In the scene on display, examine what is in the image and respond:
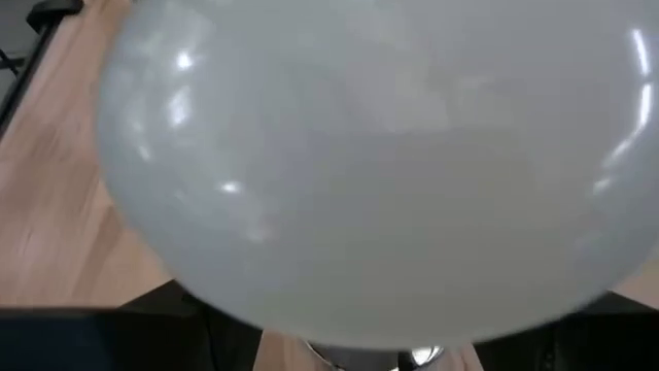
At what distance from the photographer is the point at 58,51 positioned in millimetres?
344

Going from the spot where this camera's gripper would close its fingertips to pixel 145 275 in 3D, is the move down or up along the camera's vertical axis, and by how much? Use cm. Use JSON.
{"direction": "down", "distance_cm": 3.9}

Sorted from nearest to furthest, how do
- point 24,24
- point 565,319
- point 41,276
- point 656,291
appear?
point 565,319 < point 656,291 < point 41,276 < point 24,24

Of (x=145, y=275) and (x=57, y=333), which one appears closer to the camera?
(x=57, y=333)

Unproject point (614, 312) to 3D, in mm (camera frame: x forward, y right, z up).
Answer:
(52, 45, -20)

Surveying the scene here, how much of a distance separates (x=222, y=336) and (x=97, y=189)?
0.784 feet

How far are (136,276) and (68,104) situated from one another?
0.196 m

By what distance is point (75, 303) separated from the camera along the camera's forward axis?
0.663ft

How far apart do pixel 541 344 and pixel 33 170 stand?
339mm

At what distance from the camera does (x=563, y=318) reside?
0.059 metres

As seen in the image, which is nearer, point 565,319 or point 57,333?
point 57,333

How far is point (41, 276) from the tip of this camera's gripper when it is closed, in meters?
0.224

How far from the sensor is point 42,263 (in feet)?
0.714

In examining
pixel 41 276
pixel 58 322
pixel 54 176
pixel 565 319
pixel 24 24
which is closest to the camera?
pixel 58 322

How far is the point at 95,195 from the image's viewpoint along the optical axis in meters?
0.245

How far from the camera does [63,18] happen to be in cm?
37.8

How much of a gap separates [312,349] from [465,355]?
0.081 m

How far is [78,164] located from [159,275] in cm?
12.8

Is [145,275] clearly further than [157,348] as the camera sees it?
Yes

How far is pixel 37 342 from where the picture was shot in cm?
3.5

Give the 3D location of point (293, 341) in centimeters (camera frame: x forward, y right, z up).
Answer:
(18.2, -1.8, -8.5)

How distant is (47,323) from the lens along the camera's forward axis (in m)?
0.034

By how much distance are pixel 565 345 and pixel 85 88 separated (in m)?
0.387

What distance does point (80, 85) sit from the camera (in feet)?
1.028

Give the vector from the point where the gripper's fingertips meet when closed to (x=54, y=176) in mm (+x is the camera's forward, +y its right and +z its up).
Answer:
(147, -222, 25)

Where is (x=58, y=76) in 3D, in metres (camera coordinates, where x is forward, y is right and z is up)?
(0.322, -0.262, 0.105)

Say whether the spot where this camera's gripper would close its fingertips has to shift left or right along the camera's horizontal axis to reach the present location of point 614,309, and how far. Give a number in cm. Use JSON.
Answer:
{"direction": "right", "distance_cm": 3.6}
